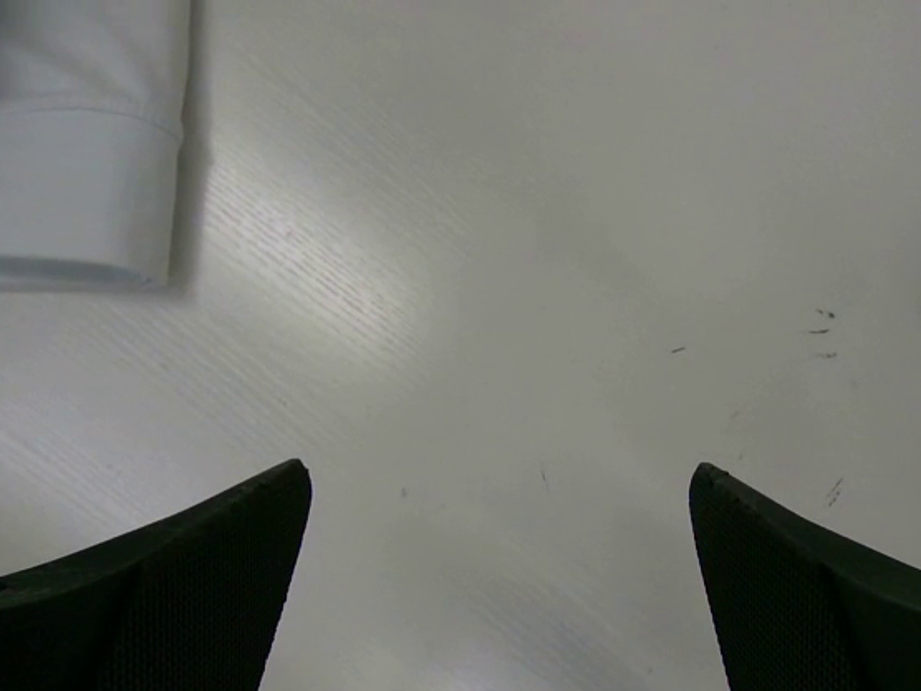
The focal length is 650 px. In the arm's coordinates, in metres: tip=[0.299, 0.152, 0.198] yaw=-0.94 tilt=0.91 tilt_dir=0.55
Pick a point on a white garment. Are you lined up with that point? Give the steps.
White garment: at (80, 75)
Going straight down, the gripper lands at: (478, 444)
Gap right in the picture ≈ -0.184 m
Gap up in the picture ≈ 0.169 m
Picture right, in the arm's axes = (cos(yaw), sin(yaw)) = (cos(-0.94), sin(-0.94)) = (0.590, -0.808)
Picture up, in the arm's axes = (-sin(yaw), cos(yaw)) = (0.808, 0.590)
Move = gap right × picture right + gap up × picture up = -0.184 × (0.590, -0.808) + 0.169 × (0.808, 0.590) = (0.028, 0.248) m
Target = tip + move = (0.299, 0.152) + (0.028, 0.248) = (0.327, 0.400) m
Length of the move = √(0.028² + 0.248²) = 0.250 m
Lined up (within 0.02 m)? 0.250 ≥ 0.02, so no
